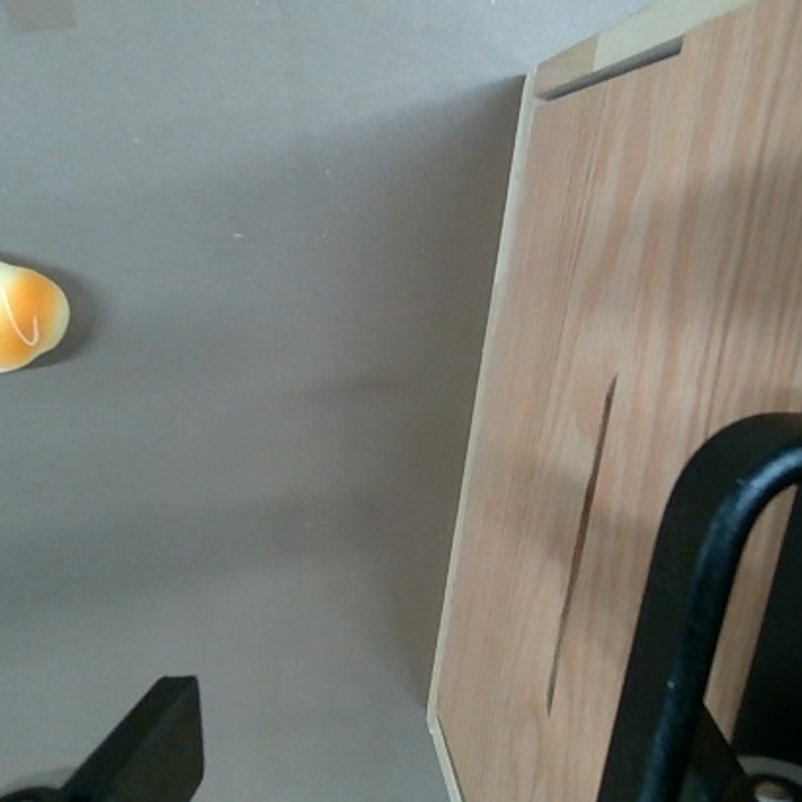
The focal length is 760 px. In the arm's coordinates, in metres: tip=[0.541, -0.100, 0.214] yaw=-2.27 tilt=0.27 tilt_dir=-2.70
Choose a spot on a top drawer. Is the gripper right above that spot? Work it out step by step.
Top drawer: pixel (722, 219)
Spot straight below the gripper: (337, 401)
Gap right in the picture ≈ 0.081 m
Gap up in the picture ≈ 0.088 m
Picture right, in the arm's axes = (cos(yaw), sin(yaw)) = (cos(-2.27), sin(-2.27)) = (-0.644, -0.765)
Picture up, in the arm's axes = (-sin(yaw), cos(yaw)) = (0.765, -0.644)
Move = gap right × picture right + gap up × picture up = 0.081 × (-0.644, -0.765) + 0.088 × (0.765, -0.644) = (0.015, -0.119) m
Target = tip + move = (0.541, -0.100) + (0.015, -0.119) = (0.556, -0.219) m
Distance to move = √(0.015² + (-0.119)²) = 0.120 m
Lined up (within 0.02 m)? 0.120 ≥ 0.02, so no
